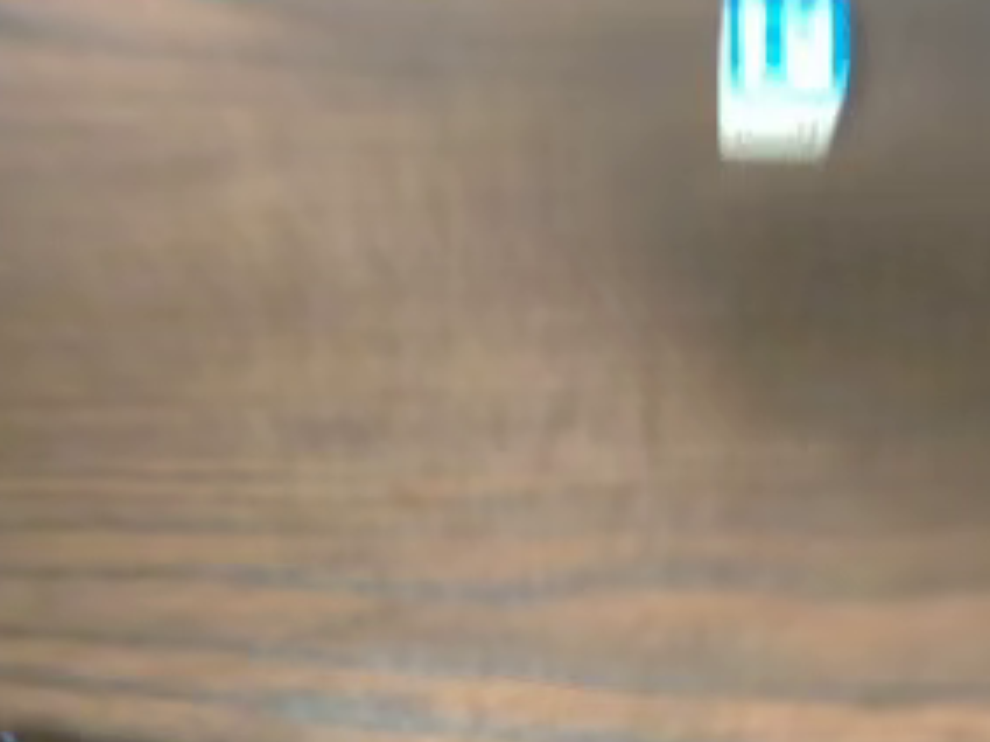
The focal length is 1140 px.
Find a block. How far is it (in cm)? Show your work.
Pixel: (781, 57)
Edge pixels: (722, 64), (848, 64)
Size in pixels = 848 - 722 = 126 px
Real size ~ 3.1 cm
Distance from the camera = focal length * real size / size in pixels = 1140 * 3.1 / 126 = 28.0 cm
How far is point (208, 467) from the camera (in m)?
0.292
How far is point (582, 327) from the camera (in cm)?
29.8
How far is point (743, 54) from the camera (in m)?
0.285
